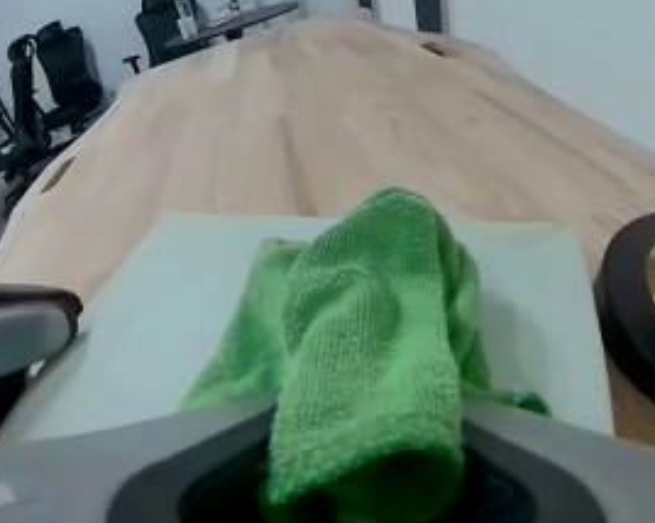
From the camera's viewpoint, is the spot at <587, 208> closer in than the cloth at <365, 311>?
No.
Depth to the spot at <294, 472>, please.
7.6 cm, roughly.
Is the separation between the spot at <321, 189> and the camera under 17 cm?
No.
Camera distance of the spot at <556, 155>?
Looks like 26.8 cm.
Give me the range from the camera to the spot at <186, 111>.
About 58.1 cm.
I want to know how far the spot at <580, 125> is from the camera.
Approximately 28.8 cm.
